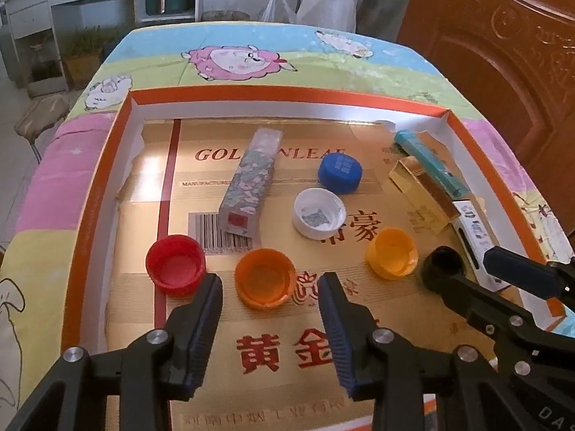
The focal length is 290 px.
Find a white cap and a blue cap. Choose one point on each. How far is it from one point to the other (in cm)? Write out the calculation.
White cap: pixel (318, 209), depth ≈ 17.1 cm
Blue cap: pixel (339, 172), depth ≈ 18.7 cm
Offset across the image ≈ 2.9 cm
Depth offset = 18.7 - 17.1 = 1.6 cm
Total distance = √(offset across the image² + depth offset²) = √(2.9² + 1.6²) = 3.3 cm
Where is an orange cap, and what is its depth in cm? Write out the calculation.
Pixel: (265, 275)
Opposite edges: (234, 278), (295, 278)
Apparent span = 295 - 234 = 61 px
Actual span ≈ 3.0 cm
Depth = focal length · actual span / apparent span = 290 · 3.0 / 61 = 14.3 cm
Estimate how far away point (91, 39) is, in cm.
128.0
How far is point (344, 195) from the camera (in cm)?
19.3
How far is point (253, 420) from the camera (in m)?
0.11
